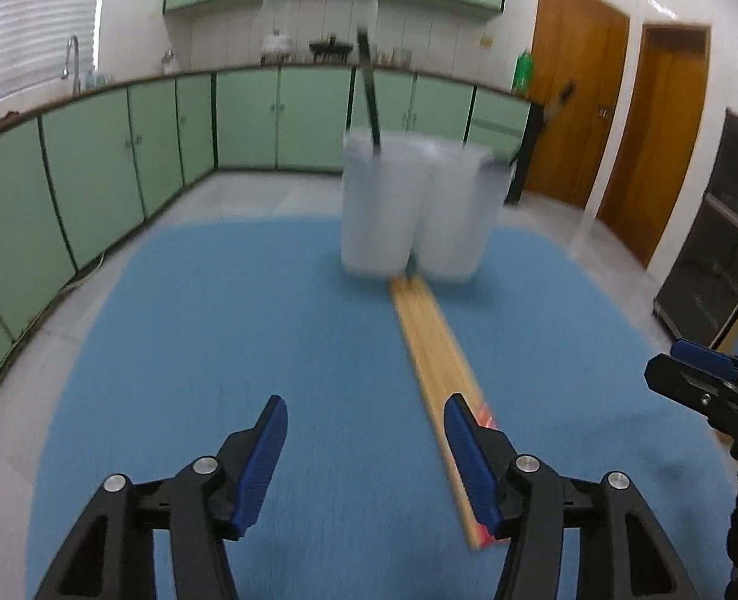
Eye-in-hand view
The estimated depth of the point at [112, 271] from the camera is 105 cm.
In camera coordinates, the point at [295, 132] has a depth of 184 cm.
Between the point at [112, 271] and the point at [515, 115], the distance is 226 cm.
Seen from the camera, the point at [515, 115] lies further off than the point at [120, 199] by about 51 cm.
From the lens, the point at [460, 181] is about 24 cm away.
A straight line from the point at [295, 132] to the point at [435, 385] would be 204 cm long.
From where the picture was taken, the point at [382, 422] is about 19 cm away.
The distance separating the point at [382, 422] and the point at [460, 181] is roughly 19 cm.
